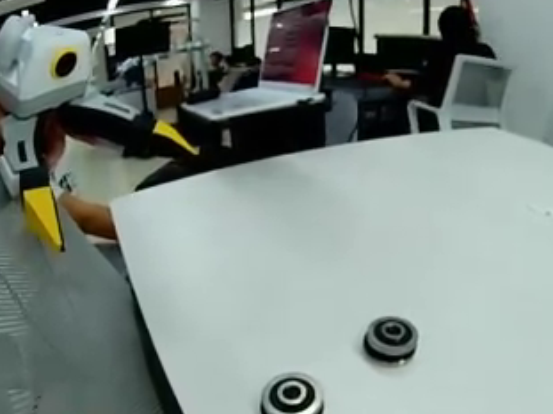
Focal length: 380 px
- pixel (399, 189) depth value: 57.3 cm
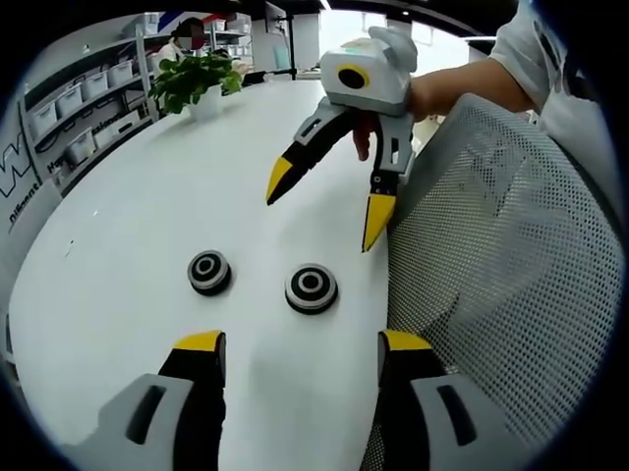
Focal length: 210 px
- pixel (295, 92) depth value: 84.7 cm
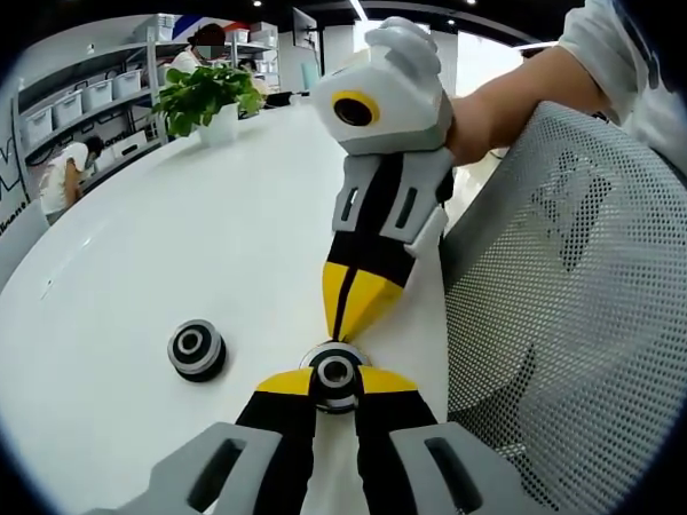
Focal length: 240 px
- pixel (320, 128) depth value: 68.6 cm
